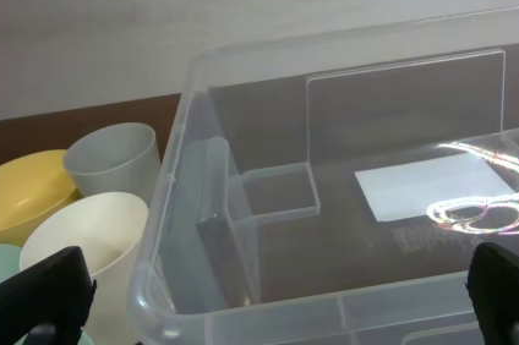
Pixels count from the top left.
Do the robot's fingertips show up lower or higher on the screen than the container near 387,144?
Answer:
lower
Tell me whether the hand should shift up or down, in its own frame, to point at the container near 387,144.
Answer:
down
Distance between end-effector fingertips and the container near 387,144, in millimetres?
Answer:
326mm
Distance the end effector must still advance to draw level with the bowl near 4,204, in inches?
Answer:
9.6in
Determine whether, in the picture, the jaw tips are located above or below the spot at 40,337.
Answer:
above
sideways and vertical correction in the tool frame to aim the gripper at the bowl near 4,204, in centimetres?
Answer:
27.7cm to the left; 16.9cm down
